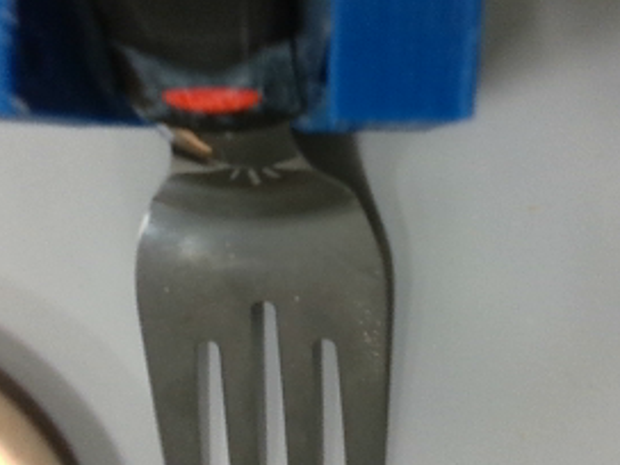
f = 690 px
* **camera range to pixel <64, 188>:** 117 mm
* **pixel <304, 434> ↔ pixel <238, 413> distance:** 13 mm
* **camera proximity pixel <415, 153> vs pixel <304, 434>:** pixel <415, 153>
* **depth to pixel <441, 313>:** 125 mm
